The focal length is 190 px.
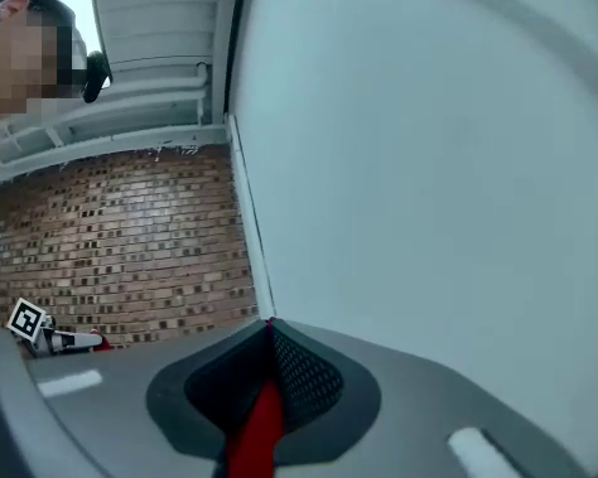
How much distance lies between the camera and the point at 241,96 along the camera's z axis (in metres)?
0.887

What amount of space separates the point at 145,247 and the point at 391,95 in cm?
133.9

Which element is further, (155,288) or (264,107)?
(155,288)

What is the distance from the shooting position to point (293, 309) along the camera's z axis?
580 millimetres

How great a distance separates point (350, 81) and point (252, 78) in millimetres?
683

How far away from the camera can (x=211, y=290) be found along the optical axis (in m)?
1.046

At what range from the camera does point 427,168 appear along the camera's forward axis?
0.170 metres

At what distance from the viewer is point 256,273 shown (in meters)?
1.041

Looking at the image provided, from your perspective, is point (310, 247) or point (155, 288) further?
point (155, 288)

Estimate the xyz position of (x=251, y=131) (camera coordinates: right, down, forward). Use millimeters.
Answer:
(-205, -489, 775)

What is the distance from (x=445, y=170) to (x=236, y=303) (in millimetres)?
1145

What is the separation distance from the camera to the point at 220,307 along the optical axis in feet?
3.391

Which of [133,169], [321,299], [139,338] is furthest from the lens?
[133,169]

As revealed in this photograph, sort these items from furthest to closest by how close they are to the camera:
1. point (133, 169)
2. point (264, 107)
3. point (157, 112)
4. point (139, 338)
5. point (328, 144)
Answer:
point (157, 112) > point (133, 169) > point (139, 338) > point (264, 107) > point (328, 144)

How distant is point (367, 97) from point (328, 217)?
0.664ft

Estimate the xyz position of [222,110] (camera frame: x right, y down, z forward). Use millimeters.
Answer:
(-628, -1110, 1356)

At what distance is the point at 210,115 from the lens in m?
1.393

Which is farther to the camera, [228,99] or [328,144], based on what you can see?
[228,99]

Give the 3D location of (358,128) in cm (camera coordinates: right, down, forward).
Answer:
(8.7, -15.3, 24.2)

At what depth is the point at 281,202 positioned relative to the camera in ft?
1.826

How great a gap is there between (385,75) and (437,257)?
0.214 metres

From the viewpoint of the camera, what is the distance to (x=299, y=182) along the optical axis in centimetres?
43.2

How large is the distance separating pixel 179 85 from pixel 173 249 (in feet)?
3.860
